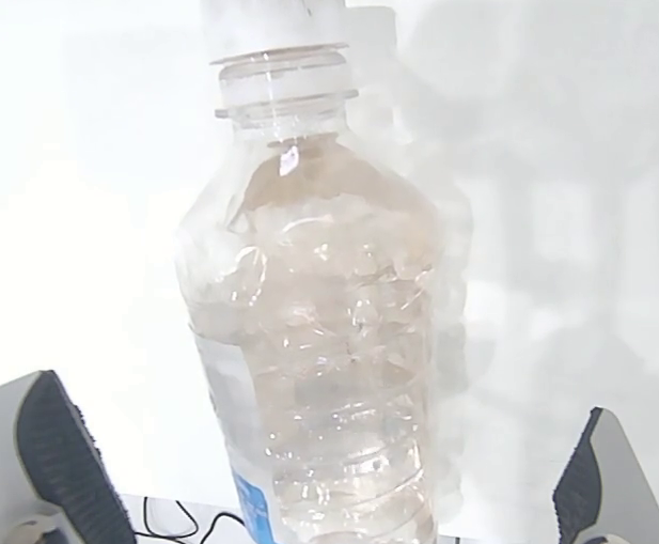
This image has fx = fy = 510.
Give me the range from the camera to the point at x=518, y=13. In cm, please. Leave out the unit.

14

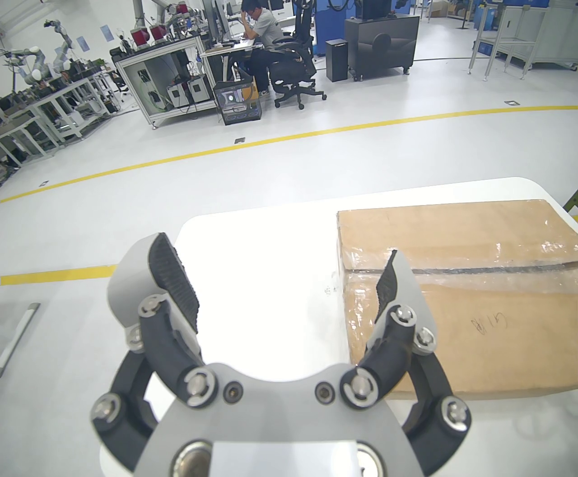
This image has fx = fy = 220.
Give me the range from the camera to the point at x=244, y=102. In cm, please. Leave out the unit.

248

